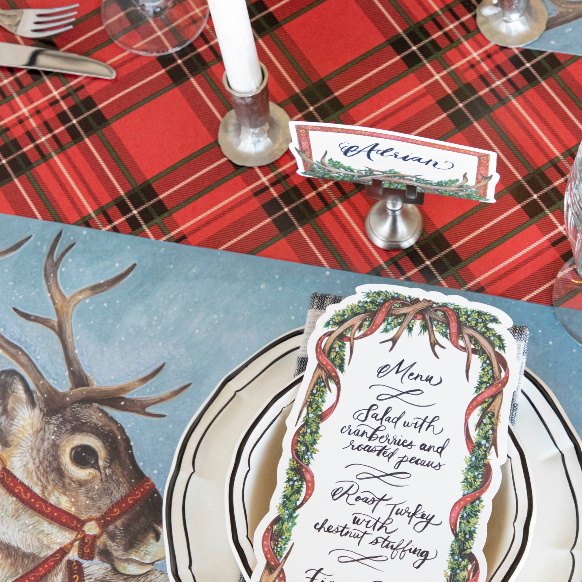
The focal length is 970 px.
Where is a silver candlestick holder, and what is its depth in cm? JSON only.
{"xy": [253, 127], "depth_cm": 58.2}
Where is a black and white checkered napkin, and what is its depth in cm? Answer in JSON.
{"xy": [332, 300], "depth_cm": 53.2}
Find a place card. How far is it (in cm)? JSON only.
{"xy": [394, 159], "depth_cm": 46.9}
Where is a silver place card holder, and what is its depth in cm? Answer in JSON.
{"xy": [394, 215], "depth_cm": 55.7}
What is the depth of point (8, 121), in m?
0.62
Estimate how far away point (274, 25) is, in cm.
62.7
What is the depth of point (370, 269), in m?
0.57
